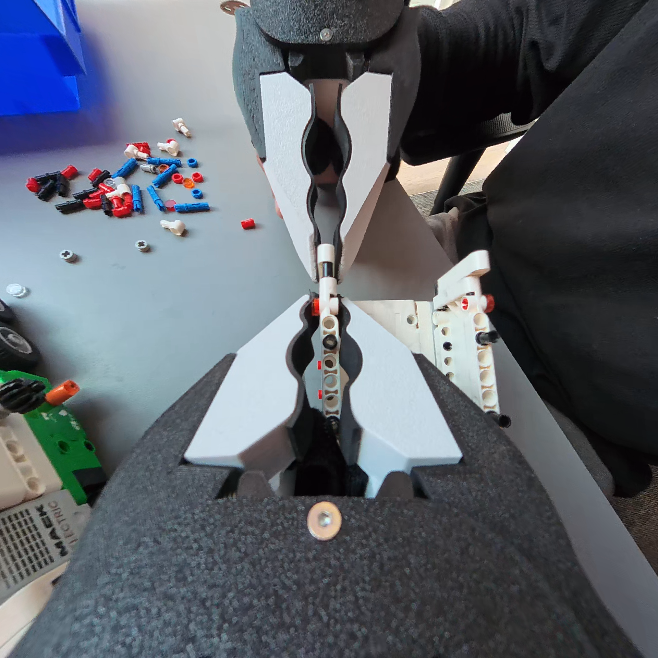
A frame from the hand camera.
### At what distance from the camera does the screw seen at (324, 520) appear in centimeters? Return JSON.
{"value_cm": 5.2}

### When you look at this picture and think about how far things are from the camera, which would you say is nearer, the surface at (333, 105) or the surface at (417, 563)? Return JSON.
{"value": "surface at (417, 563)"}

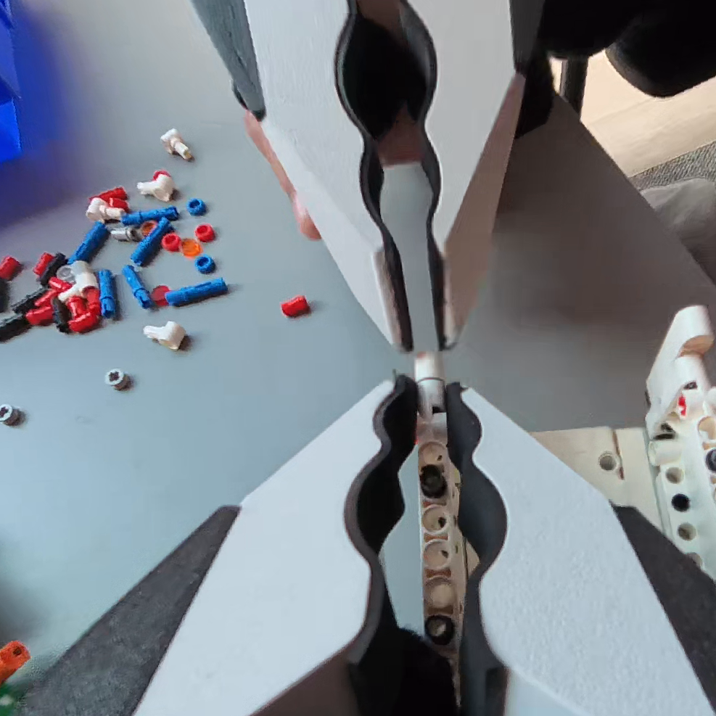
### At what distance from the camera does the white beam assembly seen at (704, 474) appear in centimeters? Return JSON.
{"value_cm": 12.4}

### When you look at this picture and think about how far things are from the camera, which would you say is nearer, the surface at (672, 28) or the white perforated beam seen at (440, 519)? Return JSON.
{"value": "white perforated beam seen at (440, 519)"}

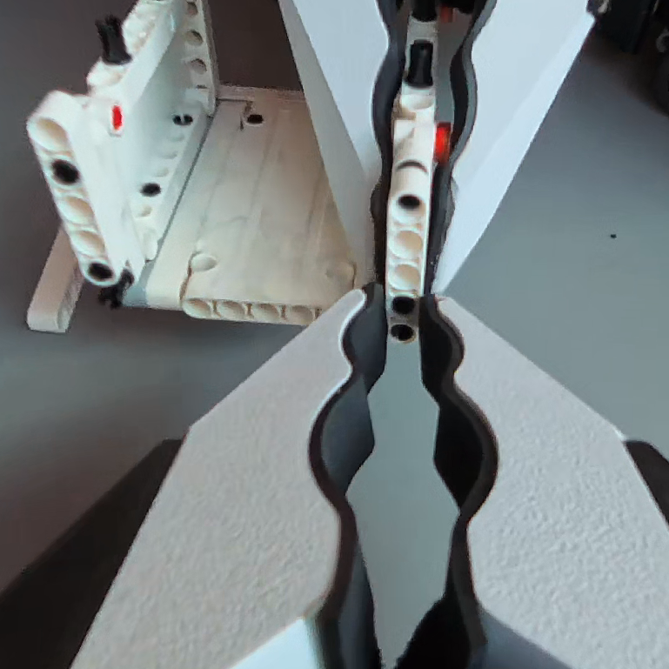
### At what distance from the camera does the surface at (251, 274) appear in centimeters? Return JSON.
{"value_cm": 17.7}

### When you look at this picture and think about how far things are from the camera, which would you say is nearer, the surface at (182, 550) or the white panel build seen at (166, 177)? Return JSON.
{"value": "surface at (182, 550)"}

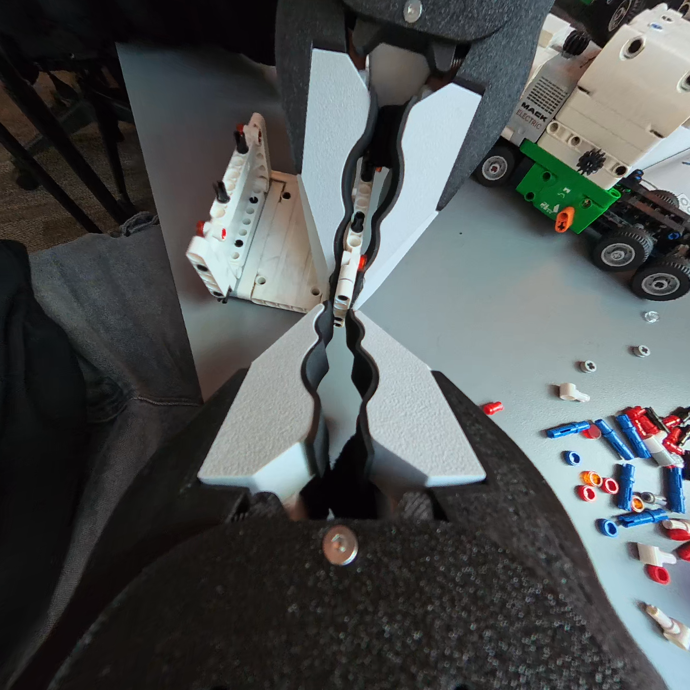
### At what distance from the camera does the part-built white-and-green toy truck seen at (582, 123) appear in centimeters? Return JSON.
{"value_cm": 17.3}

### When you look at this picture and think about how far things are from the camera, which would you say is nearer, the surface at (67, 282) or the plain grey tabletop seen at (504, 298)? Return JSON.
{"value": "plain grey tabletop seen at (504, 298)"}

